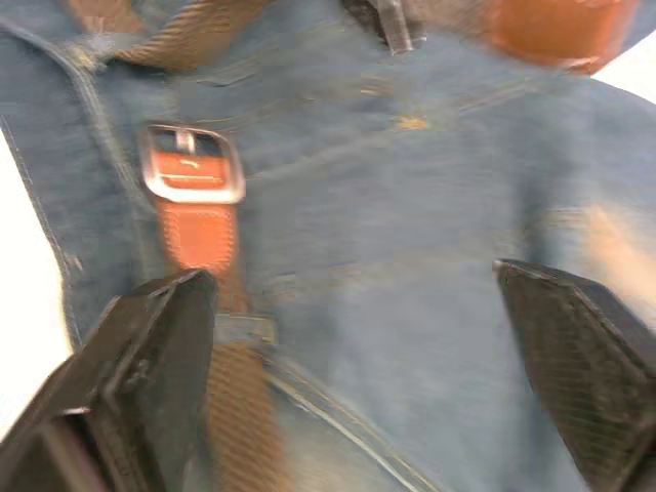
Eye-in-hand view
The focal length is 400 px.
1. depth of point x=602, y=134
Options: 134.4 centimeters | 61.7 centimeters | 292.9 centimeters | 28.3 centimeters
28.3 centimeters
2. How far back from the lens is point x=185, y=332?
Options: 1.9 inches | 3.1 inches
3.1 inches
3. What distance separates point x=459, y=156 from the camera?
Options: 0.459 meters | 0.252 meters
0.252 meters
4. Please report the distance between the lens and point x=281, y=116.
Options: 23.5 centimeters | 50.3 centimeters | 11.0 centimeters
23.5 centimeters
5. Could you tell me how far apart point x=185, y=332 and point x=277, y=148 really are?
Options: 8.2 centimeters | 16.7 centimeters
16.7 centimeters
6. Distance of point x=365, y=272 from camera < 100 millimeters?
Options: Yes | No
No
